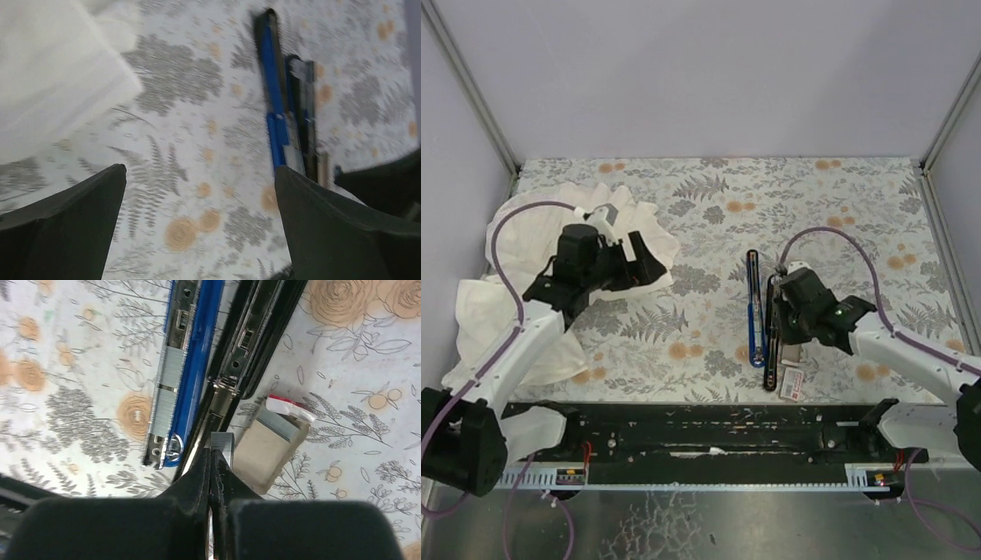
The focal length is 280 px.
1. How far is the white cloth at <41, 54> in front of your fingers, counting only the gripper's forward direction?
10.6 centimetres
2. Measure the sideways offset of the white cloth at <41, 54> from the jaws.
12.6 centimetres left
